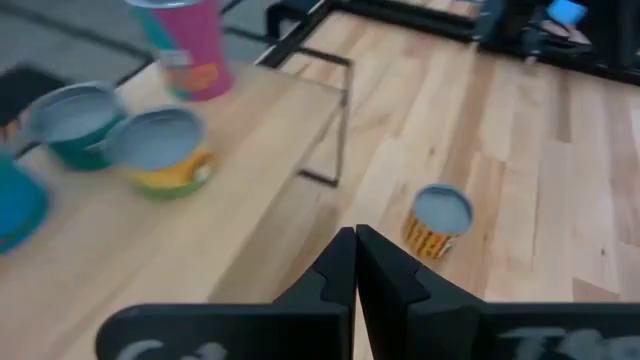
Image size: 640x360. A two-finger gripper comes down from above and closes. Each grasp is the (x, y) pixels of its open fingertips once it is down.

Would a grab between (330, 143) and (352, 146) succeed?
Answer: Yes

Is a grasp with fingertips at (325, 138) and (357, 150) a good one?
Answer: Yes

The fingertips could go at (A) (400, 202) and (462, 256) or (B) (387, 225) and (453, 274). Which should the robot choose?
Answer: A

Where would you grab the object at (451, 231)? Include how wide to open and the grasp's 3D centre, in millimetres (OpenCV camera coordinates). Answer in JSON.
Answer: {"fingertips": [[401, 204], [469, 244]], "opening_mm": 84, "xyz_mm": [125, 45, 366]}

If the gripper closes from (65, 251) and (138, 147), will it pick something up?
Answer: No

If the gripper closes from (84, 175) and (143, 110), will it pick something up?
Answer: Yes

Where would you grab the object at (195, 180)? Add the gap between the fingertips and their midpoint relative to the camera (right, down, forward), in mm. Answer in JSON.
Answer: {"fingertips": [[21, 151], [136, 111]], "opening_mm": 84, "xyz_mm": [-190, -42, 254]}

